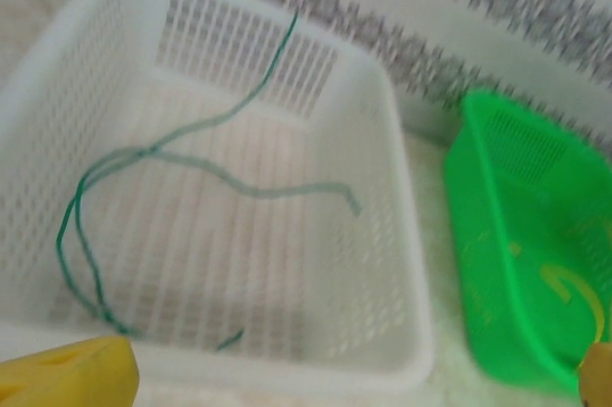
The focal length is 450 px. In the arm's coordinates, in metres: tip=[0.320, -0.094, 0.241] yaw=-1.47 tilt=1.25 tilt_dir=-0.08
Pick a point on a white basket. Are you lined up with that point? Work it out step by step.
White basket: at (156, 47)
Going straight down, the gripper lands: below the image
Offset right in the image: about -0.111 m
Offset up in the image: about 0.350 m
Image right, in the arm's axes = (cos(yaw), sin(yaw)) = (cos(-1.47), sin(-1.47)) = (0.101, -0.995)
Image up, in the arm's axes = (-sin(yaw), cos(yaw)) = (0.995, 0.101)
Move = offset right * image right + offset up * image up = -0.111 * (0.101, -0.995) + 0.350 * (0.995, 0.101) = (0.337, 0.146) m
New position = tip + move = (0.320, -0.094) + (0.337, 0.146) = (0.657, 0.052) m
Length of the move = sqrt(0.337^2 + 0.146^2) = 0.367 m
Lined up (within 0.02 m)? 0.367 >= 0.02, so no
